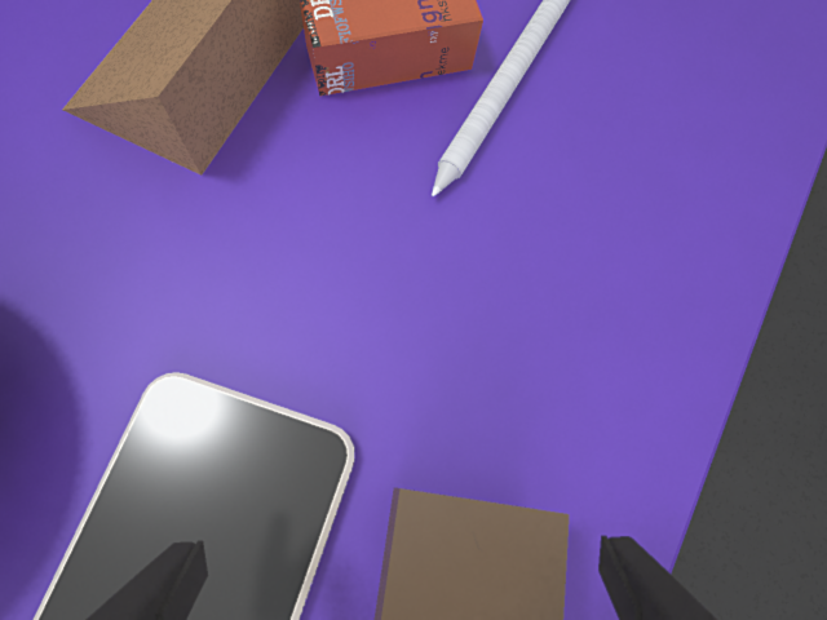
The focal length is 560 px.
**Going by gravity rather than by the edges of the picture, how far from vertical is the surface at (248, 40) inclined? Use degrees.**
0 degrees

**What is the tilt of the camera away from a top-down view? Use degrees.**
18 degrees

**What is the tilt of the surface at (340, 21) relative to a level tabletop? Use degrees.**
0 degrees

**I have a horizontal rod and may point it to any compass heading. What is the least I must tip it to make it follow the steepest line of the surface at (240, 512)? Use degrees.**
0 degrees

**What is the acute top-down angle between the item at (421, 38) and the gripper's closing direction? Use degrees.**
14 degrees

